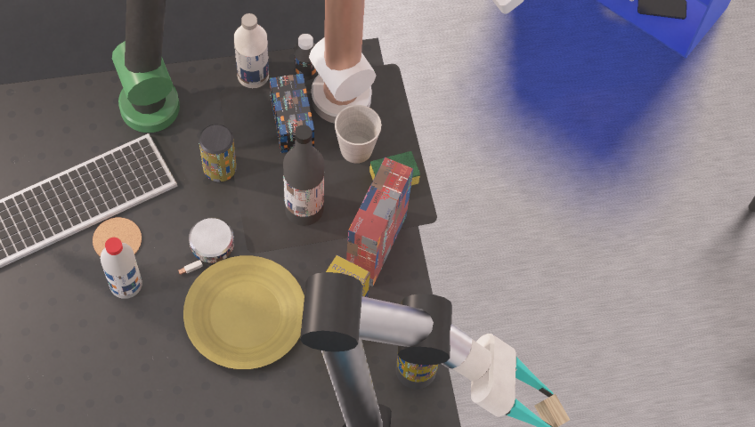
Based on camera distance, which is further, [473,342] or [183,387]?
[183,387]

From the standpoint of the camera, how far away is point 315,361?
243.4cm

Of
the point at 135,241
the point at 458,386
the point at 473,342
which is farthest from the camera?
the point at 458,386

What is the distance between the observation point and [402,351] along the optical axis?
6.455 feet

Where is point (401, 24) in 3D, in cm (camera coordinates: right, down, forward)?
(6.9, -55.4, 382.7)

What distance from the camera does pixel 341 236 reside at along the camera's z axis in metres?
2.551

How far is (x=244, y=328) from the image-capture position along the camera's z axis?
96.56 inches

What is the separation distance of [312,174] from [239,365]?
376mm

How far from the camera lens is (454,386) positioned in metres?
3.338

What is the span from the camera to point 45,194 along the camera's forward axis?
2.545 m

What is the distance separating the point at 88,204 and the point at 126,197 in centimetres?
7.4

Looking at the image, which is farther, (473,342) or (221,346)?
(221,346)

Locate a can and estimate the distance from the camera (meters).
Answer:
(217, 152), 2.485 meters

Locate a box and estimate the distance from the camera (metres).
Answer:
(379, 217), 2.349 metres

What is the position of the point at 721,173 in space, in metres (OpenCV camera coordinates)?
(0.963, -0.113, 3.653)

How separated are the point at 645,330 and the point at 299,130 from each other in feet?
4.841

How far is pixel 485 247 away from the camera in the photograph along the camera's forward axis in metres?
3.517

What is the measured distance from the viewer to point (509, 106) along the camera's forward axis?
3.719 meters

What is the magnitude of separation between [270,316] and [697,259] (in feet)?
4.952
